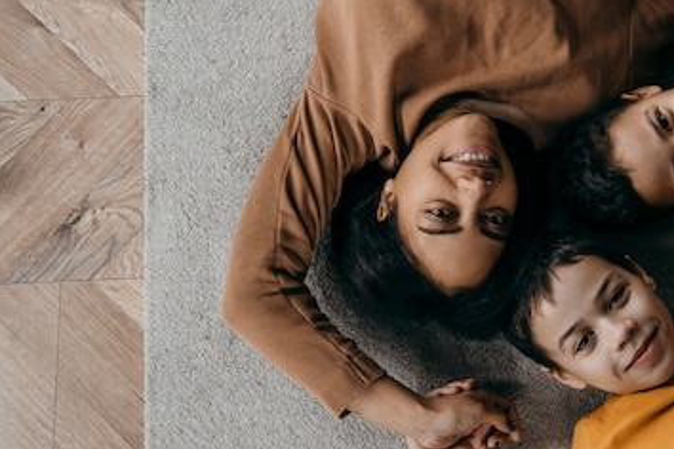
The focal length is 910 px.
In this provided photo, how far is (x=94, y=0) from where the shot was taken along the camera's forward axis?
112 cm

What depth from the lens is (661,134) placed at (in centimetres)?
84

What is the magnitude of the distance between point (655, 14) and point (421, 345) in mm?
430

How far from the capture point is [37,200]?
111cm

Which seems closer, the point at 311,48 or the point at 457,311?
the point at 457,311

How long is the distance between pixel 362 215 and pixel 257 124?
8.4 inches

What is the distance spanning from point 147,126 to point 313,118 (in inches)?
9.6

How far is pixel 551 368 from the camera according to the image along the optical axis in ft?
2.89

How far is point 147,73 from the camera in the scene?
1.08 m

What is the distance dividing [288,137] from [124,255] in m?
0.28

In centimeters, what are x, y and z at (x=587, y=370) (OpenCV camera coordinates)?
(23, 14, 85)

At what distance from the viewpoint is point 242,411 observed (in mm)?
1029

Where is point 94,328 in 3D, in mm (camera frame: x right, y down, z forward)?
(-278, 118, 1084)

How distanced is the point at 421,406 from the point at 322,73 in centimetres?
35

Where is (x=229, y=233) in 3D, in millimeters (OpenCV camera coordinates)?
(-120, 9, 1041)

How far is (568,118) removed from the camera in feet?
2.95

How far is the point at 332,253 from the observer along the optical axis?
3.27 feet

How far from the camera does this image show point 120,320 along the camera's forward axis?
108cm

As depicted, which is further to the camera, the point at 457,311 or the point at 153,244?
the point at 153,244
